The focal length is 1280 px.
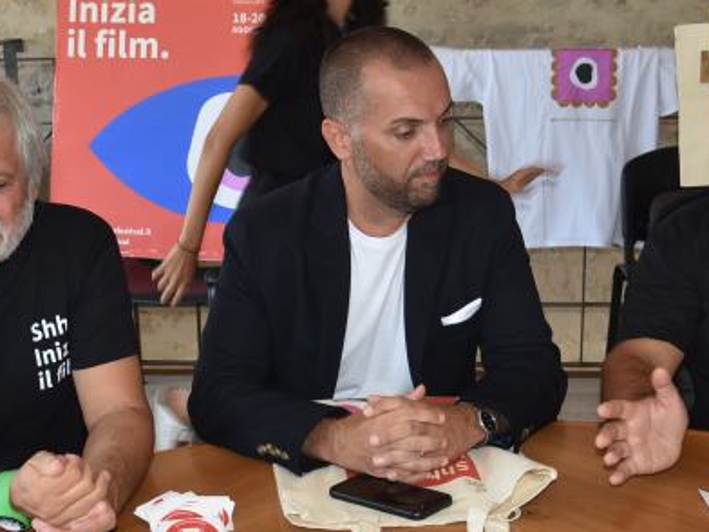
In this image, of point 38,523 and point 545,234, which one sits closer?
point 38,523

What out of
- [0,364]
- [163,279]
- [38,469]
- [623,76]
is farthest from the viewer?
[623,76]

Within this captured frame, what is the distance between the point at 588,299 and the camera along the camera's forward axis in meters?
5.51

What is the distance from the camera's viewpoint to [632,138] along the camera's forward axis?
4.86 m

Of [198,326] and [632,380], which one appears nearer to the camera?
[632,380]

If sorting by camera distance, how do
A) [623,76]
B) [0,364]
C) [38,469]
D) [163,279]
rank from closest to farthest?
[38,469]
[0,364]
[163,279]
[623,76]

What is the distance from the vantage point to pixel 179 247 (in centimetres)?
362

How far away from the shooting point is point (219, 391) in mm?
2175

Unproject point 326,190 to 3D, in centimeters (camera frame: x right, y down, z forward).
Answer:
(-5, -14, 243)

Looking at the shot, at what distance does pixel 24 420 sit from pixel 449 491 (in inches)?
31.7

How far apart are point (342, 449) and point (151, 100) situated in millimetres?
3235

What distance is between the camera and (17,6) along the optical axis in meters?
5.46

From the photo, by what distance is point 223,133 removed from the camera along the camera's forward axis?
342cm

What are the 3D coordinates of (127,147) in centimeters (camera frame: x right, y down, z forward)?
(-88, -45, 499)

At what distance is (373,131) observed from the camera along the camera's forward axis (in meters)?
2.33

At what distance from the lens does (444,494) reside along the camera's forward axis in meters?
1.89

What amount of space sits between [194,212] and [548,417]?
5.28ft

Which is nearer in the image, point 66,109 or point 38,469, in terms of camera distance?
point 38,469

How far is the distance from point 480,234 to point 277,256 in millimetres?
386

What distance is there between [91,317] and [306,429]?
488 millimetres

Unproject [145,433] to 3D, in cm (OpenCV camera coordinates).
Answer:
(-35, 28, 211)

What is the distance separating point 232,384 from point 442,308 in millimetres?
445

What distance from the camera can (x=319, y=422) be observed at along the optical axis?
6.62ft
